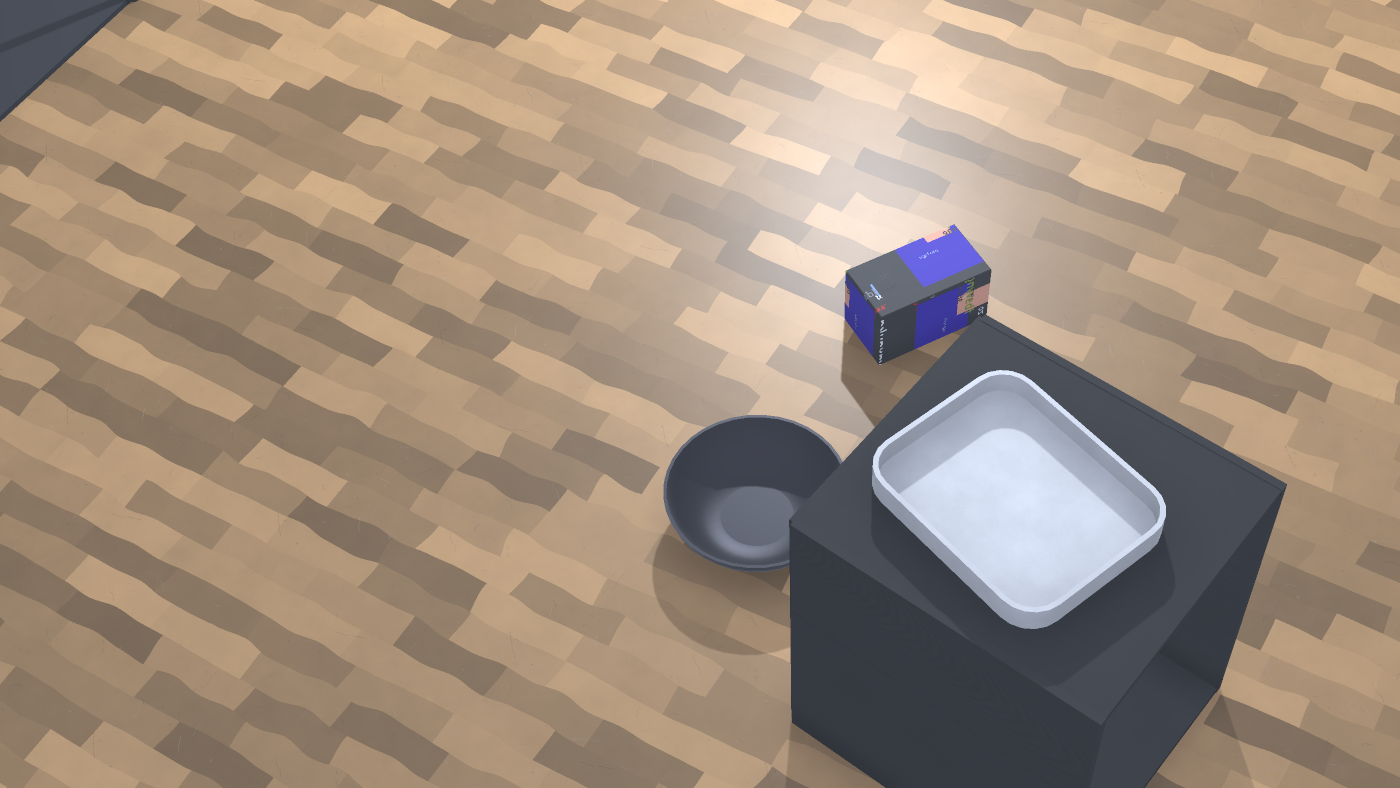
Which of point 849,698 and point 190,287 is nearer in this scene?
point 849,698

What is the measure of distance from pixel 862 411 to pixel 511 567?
37.0 centimetres

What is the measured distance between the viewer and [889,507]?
1508mm

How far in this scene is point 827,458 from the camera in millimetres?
1876

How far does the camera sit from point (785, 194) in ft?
6.977

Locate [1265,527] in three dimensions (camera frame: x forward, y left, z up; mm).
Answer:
(1550, -432, -102)

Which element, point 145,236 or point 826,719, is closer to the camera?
point 826,719

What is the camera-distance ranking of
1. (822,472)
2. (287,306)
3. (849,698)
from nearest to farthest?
(849,698)
(822,472)
(287,306)

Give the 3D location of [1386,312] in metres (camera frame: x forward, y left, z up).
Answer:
(1.998, -0.676, 0.080)

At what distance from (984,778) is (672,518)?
40.1 centimetres

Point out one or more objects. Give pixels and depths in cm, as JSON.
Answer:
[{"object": "bowl", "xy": [745, 488], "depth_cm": 189.6}]

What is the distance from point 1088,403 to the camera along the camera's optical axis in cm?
156.3

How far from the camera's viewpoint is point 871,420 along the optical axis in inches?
76.51

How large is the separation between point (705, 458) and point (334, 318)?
42.7cm

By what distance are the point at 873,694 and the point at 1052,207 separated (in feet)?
2.281

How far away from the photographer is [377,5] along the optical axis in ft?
7.650

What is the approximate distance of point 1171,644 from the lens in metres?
1.746

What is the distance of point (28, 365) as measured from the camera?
6.653 feet
